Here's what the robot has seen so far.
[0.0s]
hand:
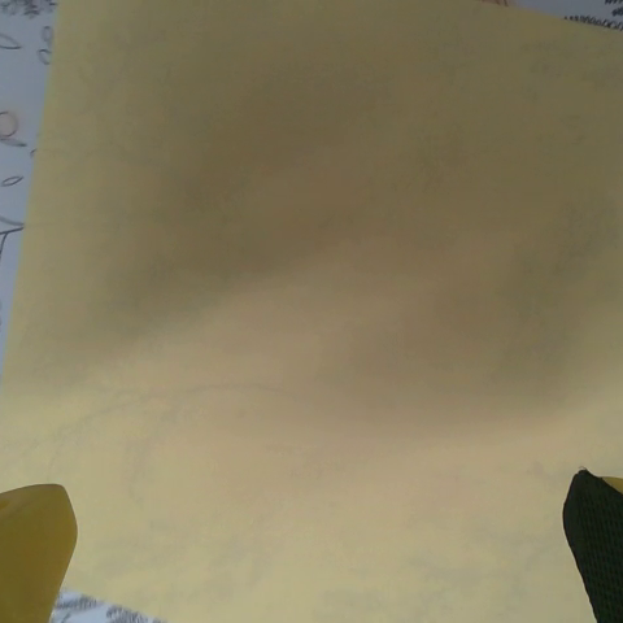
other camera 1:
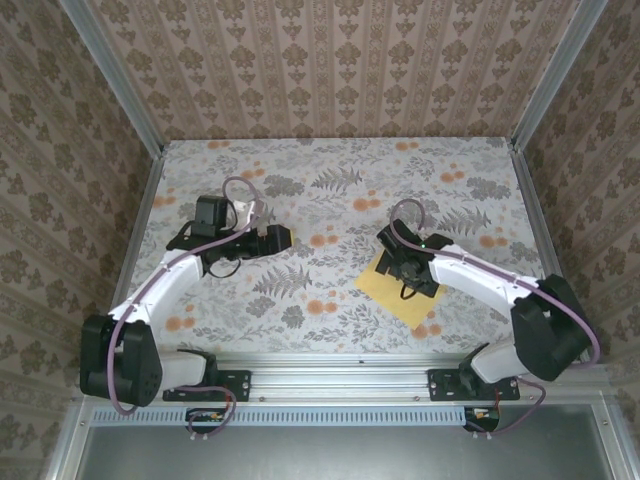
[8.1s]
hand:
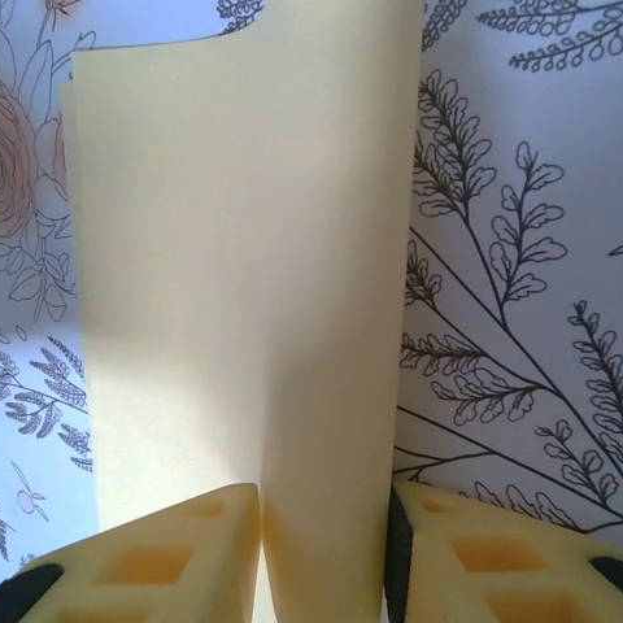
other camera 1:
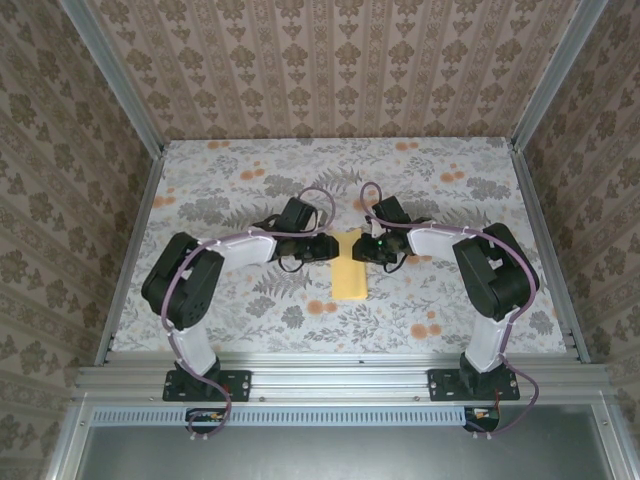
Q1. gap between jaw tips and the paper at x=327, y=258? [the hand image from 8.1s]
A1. roughly 45 mm

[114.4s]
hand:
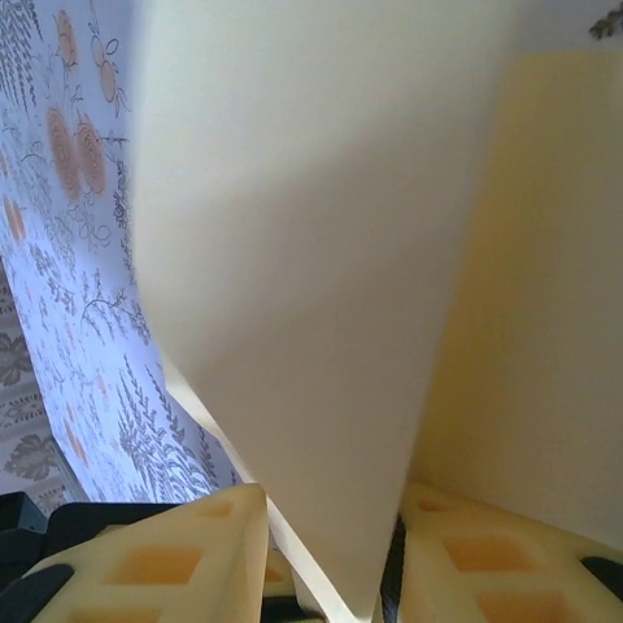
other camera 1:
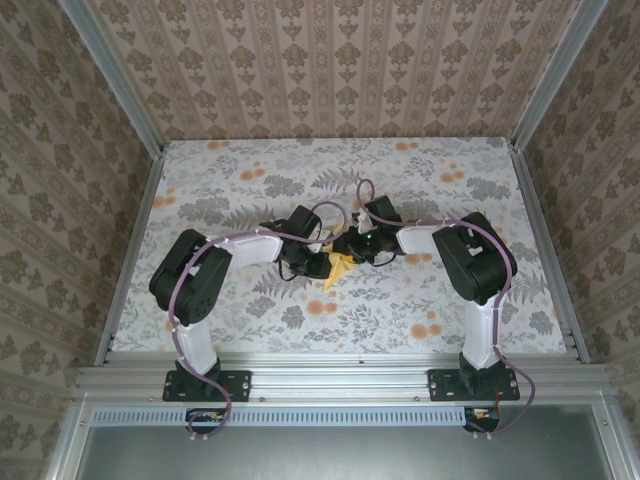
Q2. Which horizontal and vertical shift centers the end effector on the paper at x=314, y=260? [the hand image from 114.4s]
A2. Shift 2 mm to the left and 40 mm up.

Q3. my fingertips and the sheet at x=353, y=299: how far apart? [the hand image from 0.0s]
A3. 62 mm from the fingertips.

